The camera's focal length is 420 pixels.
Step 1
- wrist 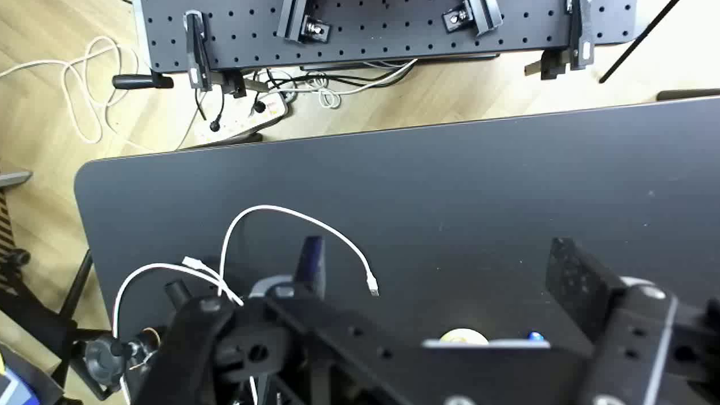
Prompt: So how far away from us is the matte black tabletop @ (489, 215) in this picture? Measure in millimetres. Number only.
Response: 605

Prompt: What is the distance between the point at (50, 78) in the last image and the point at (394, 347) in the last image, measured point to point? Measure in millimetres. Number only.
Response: 1928

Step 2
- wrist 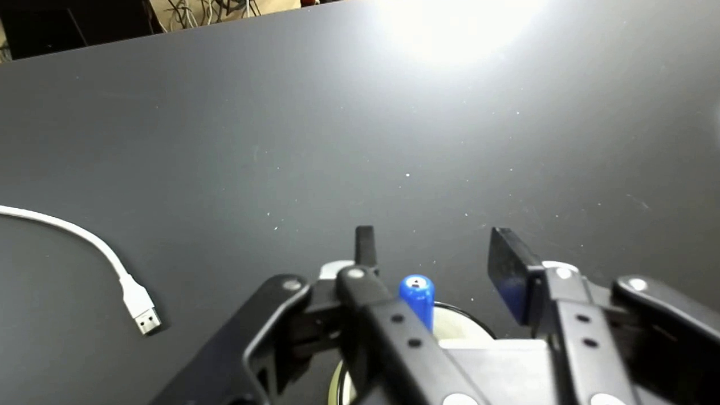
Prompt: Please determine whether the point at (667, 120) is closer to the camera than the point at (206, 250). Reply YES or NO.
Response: NO

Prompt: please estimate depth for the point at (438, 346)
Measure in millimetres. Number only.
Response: 87

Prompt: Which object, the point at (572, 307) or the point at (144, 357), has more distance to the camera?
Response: point at (144, 357)

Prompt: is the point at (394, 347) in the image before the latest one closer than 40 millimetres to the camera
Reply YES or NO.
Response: NO

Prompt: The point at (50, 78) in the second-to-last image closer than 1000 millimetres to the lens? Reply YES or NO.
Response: NO

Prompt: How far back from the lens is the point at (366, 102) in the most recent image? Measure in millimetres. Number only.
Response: 387

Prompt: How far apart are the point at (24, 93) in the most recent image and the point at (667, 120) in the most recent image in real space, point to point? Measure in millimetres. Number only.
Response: 610

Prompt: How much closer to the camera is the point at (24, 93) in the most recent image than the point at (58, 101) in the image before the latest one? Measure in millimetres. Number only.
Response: 1246

